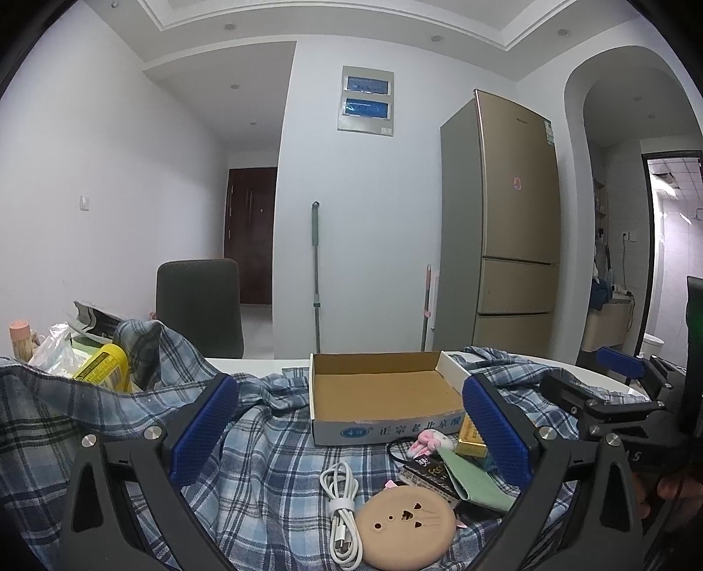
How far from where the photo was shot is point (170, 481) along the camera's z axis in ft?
0.145

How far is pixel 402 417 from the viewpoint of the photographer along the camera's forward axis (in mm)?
343

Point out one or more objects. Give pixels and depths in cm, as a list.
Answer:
- cardboard box (378, 398): 39.1 cm

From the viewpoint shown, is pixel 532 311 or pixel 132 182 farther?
pixel 132 182

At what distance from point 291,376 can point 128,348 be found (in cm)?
27.3

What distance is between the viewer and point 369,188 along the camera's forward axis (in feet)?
4.689

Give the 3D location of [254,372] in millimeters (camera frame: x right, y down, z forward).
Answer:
(-179, 140, 464)

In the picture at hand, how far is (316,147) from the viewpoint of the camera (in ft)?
4.449

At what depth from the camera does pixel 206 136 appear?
2.592 metres

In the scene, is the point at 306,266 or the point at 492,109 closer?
the point at 492,109

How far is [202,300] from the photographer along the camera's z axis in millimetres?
954

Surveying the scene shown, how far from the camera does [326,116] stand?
1.322m

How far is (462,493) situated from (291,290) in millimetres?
1393

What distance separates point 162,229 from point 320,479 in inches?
104.80

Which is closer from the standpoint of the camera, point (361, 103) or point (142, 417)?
point (142, 417)

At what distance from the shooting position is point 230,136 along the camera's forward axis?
2924mm

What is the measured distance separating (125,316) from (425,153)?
2.422 m

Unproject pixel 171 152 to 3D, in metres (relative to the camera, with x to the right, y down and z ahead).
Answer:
(-1.744, -1.401, 1.914)
